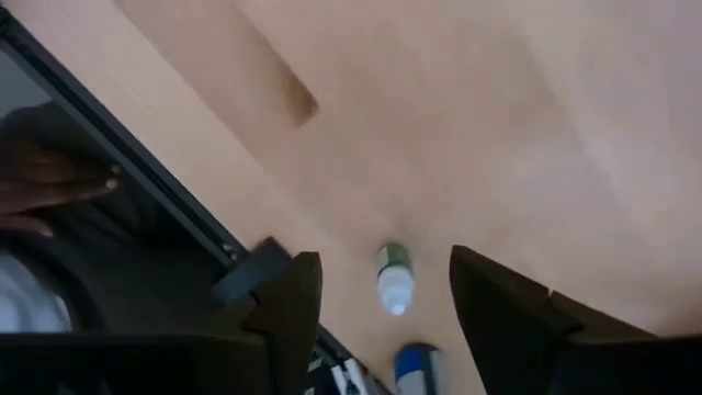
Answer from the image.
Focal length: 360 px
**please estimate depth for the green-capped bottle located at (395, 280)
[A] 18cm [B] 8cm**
A

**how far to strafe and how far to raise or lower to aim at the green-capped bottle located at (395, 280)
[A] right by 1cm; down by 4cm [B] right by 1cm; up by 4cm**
A

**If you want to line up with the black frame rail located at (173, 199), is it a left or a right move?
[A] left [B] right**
A

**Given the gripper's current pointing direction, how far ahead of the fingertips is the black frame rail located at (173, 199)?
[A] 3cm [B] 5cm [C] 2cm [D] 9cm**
D

